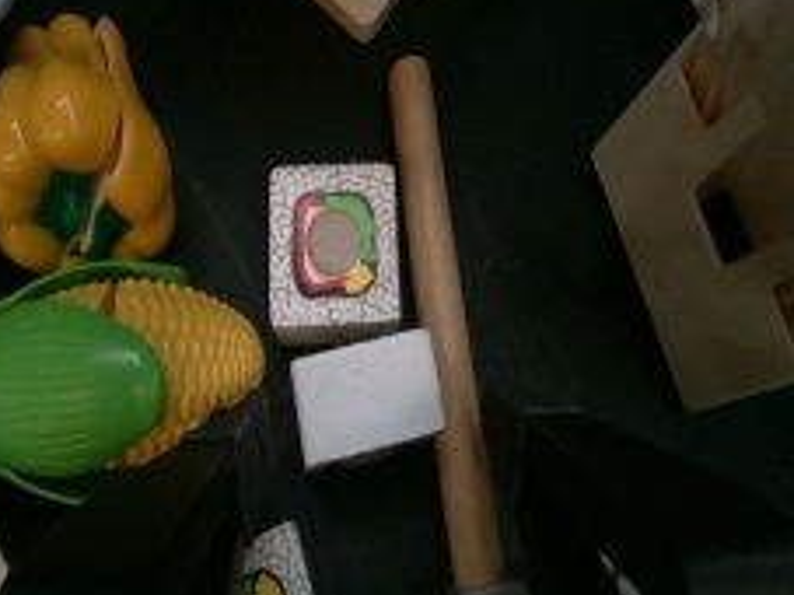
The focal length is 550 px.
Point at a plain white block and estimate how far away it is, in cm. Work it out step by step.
Pixel: (365, 404)
Edge pixels: (300, 414), (435, 380)
Span in the image = √((435 - 300)² + (414 - 380)²) = 139 px
Real span ≈ 3.6 cm
Distance from the camera = focal length · real span / span in the image = 550 · 3.6 / 139 = 14.2 cm
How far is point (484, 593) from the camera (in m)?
0.148
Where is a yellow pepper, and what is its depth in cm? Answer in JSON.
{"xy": [68, 134], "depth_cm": 13.8}
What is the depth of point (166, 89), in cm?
19.1
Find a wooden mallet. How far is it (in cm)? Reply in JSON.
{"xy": [442, 316], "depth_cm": 16.7}
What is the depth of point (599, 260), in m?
0.189
